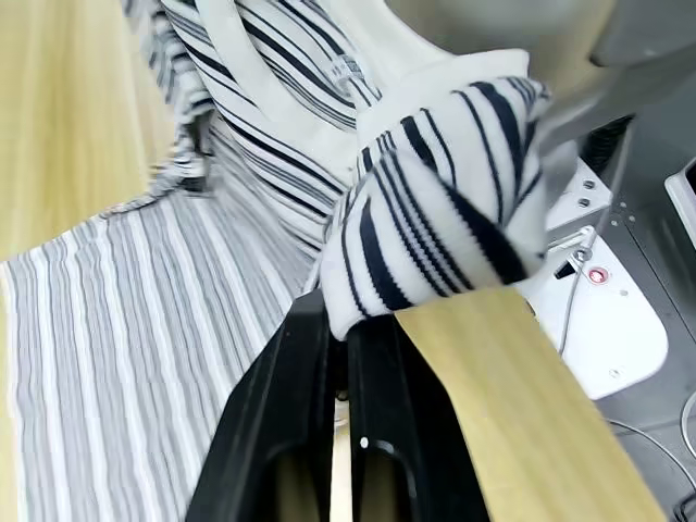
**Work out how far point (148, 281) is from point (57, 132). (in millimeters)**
289

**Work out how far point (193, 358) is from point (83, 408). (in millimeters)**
93

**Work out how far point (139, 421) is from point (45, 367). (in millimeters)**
110

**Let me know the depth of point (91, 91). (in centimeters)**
40.8

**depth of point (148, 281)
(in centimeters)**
27.0

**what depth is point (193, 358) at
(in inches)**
9.3

